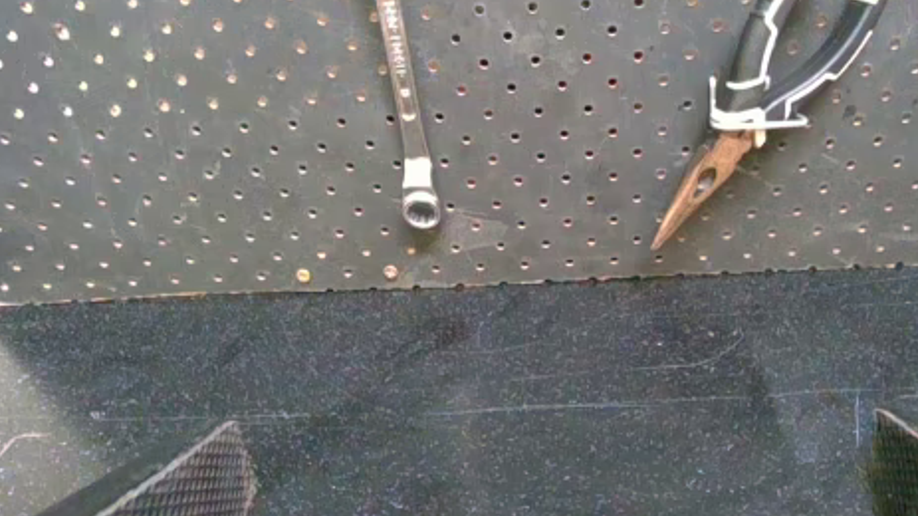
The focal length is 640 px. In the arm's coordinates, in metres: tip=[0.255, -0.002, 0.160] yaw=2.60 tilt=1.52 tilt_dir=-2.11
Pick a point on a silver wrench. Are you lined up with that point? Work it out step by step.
Silver wrench: at (421, 203)
Where the gripper would land if lowered vertically: below the image
Gap right in the image ≈ -0.081 m
Gap up in the image ≈ 0.226 m
Image right, in the arm's axes = (cos(yaw), sin(yaw)) = (cos(2.60), sin(2.60)) = (-0.857, 0.516)
Image up, in the arm's axes = (-sin(yaw), cos(yaw)) = (-0.516, -0.857)
Move = gap right · image right + gap up · image up = -0.081 · (-0.857, 0.516) + 0.226 · (-0.516, -0.857) = (-0.047, -0.235) m
Goal = tip + move = (0.255, -0.002) + (-0.047, -0.235) = (0.208, -0.237) m
Length of the move = √((-0.047)² + (-0.235)²) = 0.240 m
Lined up (within 0.02 m)? 0.240 ≥ 0.02, so no
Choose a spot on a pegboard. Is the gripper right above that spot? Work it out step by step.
Pegboard: at (161, 124)
Where the gripper would land if lowered vertically: below the image
Gap right in the image ≈ -0.219 m
Gap up in the image ≈ 0.239 m
Image right, in the arm's axes = (cos(yaw), sin(yaw)) = (cos(2.60), sin(2.60)) = (-0.857, 0.516)
Image up, in the arm's axes = (-sin(yaw), cos(yaw)) = (-0.516, -0.857)
Move = gap right · image right + gap up · image up = -0.219 · (-0.857, 0.516) + 0.239 · (-0.516, -0.857) = (0.064, -0.318) m
Goal = tip + move = (0.255, -0.002) + (0.064, -0.318) = (0.319, -0.320) m
Length of the move = √(0.064² + (-0.318)²) = 0.324 m
Lined up (within 0.02 m)? 0.324 ≥ 0.02, so no
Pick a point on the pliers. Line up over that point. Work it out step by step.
Pliers: at (756, 104)
Where the gripper would land if lowered vertically: below the image
Gap right in the image ≈ 0.083 m
Gap up in the image ≈ 0.224 m
Image right, in the arm's axes = (cos(yaw), sin(yaw)) = (cos(2.60), sin(2.60)) = (-0.857, 0.516)
Image up, in the arm's axes = (-sin(yaw), cos(yaw)) = (-0.516, -0.857)
Move = gap right · image right + gap up · image up = 0.083 · (-0.857, 0.516) + 0.224 · (-0.516, -0.857) = (-0.187, -0.149) m
Goal = tip + move = (0.255, -0.002) + (-0.187, -0.149) = (0.068, -0.151) m
Length of the move = √((-0.187)² + (-0.149)²) = 0.239 m
Lined up already (within 0.02 m)? 0.239 ≥ 0.02, so no
